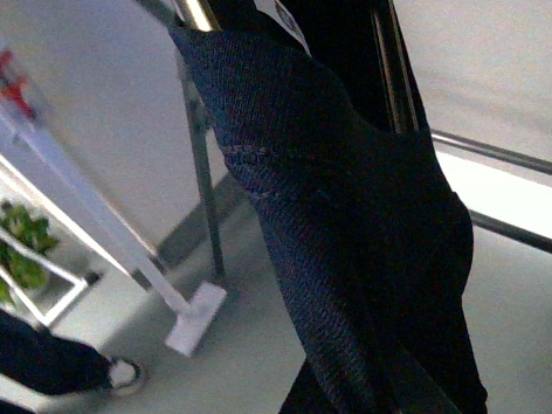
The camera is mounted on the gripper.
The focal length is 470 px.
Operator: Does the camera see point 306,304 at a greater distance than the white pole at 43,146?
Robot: no
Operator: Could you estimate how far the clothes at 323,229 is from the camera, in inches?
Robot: Looks like 2.8 inches.
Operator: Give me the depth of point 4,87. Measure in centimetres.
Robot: Estimated at 90.1 centimetres.
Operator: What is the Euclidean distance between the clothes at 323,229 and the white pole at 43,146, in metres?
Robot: Close to 1.066 metres.
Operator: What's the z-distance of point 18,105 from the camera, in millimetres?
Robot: That's 934 millimetres.
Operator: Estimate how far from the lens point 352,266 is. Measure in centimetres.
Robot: Depth: 7.2 centimetres.
